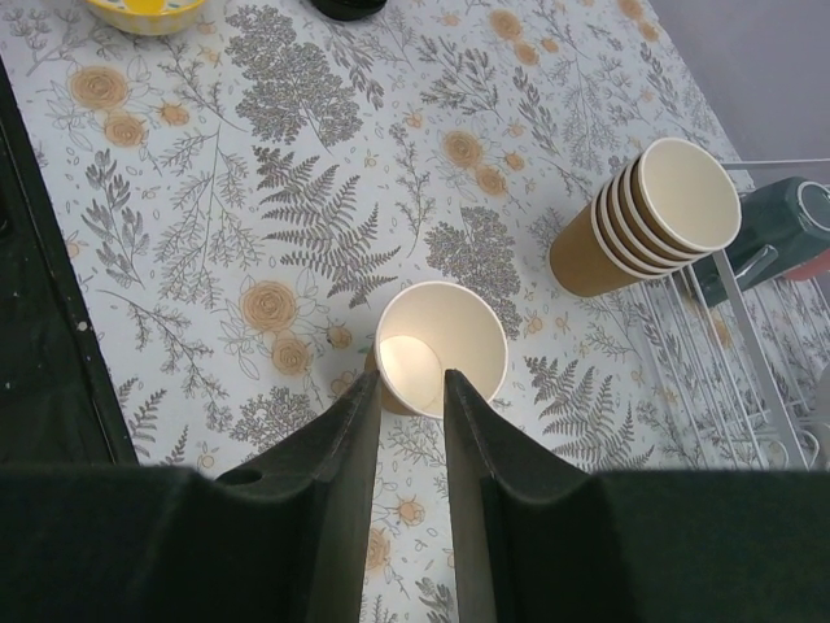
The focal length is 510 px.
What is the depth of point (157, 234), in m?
0.37
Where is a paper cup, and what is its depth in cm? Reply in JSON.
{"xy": [684, 188], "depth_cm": 35.7}
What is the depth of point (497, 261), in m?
0.46
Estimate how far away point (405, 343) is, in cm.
38.4
